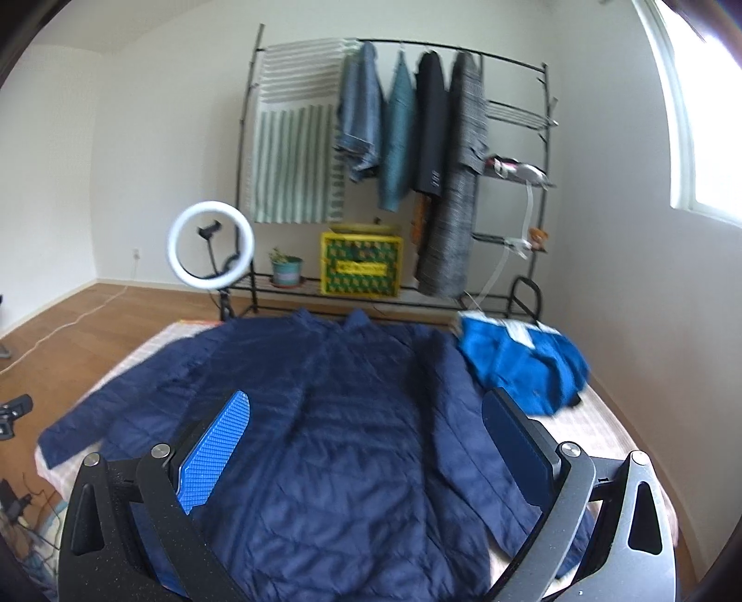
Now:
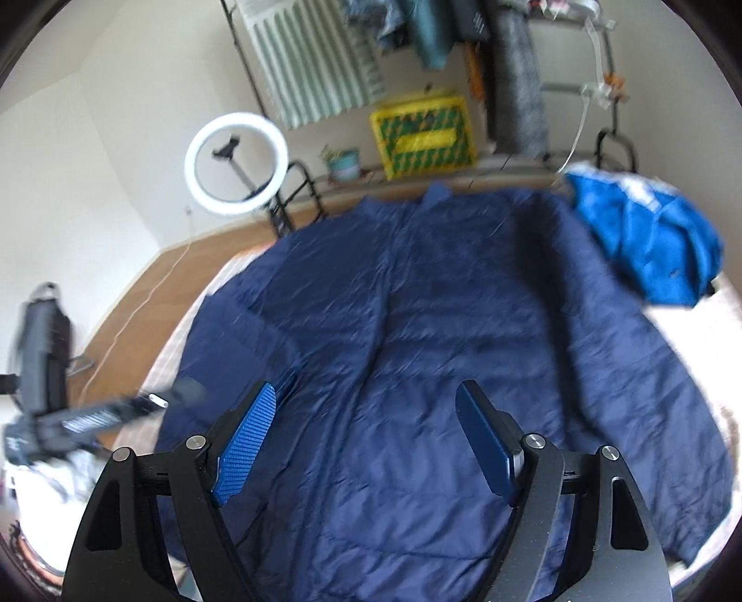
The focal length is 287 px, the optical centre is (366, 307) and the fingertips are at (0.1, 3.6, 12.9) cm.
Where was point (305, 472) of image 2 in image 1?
[246, 484]
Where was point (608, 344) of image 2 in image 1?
[464, 435]
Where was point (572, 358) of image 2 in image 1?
[434, 440]
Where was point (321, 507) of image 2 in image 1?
[257, 507]
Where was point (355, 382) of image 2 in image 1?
[281, 436]
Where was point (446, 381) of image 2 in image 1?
[344, 445]
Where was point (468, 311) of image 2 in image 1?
[365, 406]
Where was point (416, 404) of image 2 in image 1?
[324, 455]
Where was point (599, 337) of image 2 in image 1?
[458, 430]
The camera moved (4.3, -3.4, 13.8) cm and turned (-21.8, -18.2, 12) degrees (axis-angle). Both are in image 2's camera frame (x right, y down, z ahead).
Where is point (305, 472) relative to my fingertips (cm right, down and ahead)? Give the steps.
Match in image 1: (246, 484)
Lens distortion: too large to triangulate
Depth ≈ 20.4 cm
Right of the camera ≈ -5.0 cm
Down from the camera ≈ 13.5 cm
From the fingertips = (right, down, depth) - fingertips = (-5.0, 13.5, 20.4) - (0.1, 3.6, 12.9) = (-5.1, 9.9, 7.5) cm
Between the fingers? no
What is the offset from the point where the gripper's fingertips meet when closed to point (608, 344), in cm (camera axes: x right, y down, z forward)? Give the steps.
Match in image 1: (464, 435)
Lens distortion: too large to triangulate
Depth ≈ 20.4 cm
Right of the camera ≈ 23.8 cm
Down from the camera ≈ 3.6 cm
From the fingertips = (right, down, depth) - fingertips = (23.8, 3.6, 20.4) - (0.1, 3.6, 12.9) = (23.7, 0.0, 7.5) cm
Between the fingers? no
